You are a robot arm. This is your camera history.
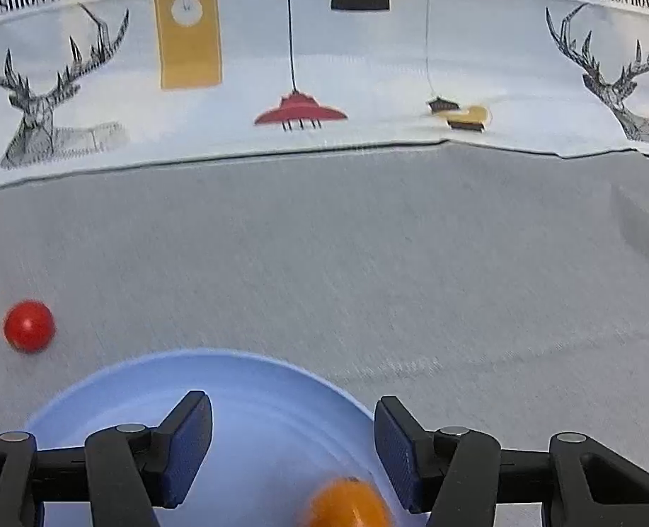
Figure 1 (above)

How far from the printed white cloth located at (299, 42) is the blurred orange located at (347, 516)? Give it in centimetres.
43.3
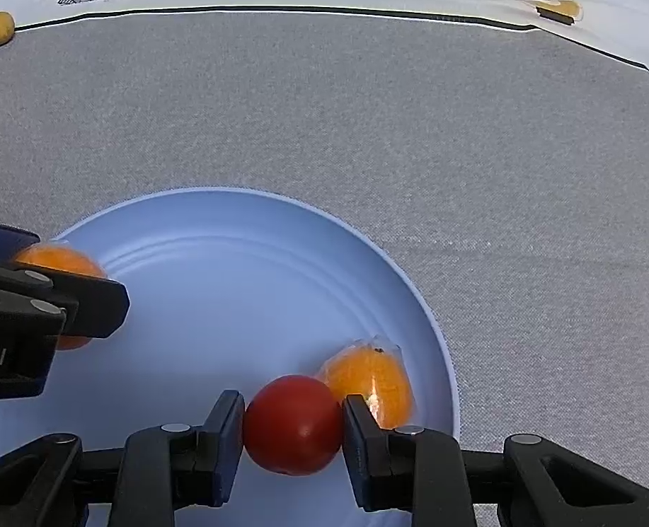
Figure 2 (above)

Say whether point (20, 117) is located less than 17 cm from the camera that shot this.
No.
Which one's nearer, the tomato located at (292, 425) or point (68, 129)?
tomato located at (292, 425)
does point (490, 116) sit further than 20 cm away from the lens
Yes.
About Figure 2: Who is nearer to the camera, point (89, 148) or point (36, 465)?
point (36, 465)
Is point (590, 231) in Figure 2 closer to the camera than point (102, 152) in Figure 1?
Yes.
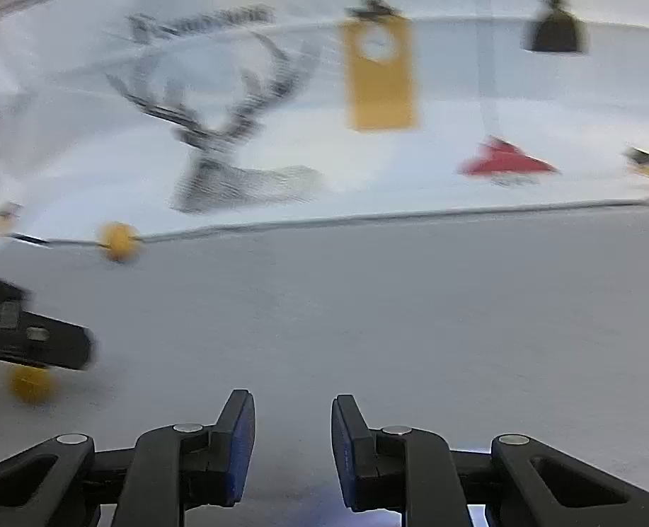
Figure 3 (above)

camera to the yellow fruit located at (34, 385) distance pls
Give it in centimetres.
27.2
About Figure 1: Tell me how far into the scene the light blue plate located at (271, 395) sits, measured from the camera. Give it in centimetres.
24.9
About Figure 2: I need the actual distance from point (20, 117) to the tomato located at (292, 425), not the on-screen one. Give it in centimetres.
28.9
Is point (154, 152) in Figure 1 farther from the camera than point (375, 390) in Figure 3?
Yes.
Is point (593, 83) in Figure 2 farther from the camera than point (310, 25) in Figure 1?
No.
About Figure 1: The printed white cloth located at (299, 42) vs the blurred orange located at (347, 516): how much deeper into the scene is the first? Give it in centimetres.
29.7
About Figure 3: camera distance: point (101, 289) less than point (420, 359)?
No.
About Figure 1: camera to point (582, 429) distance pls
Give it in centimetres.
25.4
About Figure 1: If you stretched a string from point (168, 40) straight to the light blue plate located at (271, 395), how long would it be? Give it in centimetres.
37.8
